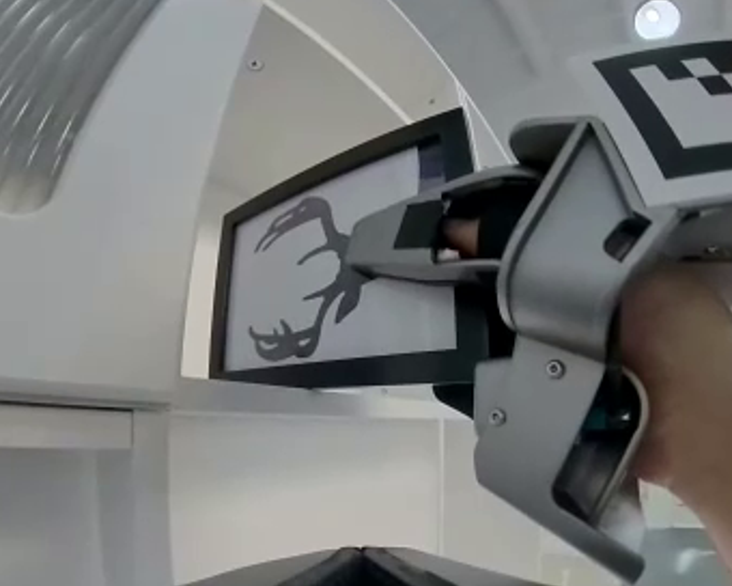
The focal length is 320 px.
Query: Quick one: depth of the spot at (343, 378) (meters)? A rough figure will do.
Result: The depth is 0.16 m.
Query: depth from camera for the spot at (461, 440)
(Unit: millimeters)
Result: About 687 mm.
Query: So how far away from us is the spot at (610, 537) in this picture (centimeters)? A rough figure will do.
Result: It's roughly 7 cm from the lens.
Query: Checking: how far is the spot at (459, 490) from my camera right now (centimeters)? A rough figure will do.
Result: Maybe 64 cm.
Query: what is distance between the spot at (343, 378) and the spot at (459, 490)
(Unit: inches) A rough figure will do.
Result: About 26 in.
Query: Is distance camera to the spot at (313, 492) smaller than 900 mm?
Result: Yep
